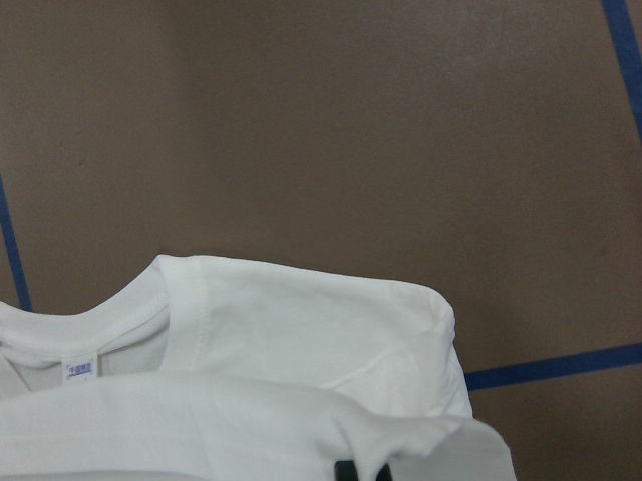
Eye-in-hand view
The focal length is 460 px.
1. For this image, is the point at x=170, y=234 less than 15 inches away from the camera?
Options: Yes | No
Yes
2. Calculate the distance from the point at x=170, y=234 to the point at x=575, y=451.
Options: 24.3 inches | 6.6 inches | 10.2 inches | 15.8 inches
10.2 inches
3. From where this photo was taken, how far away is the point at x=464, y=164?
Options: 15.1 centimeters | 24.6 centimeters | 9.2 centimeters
24.6 centimeters
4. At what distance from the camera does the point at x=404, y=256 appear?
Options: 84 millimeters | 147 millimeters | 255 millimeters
255 millimeters
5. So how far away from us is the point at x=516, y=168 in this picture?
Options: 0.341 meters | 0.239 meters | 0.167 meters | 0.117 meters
0.239 meters
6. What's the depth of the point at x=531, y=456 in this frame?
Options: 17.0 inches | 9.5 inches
9.5 inches
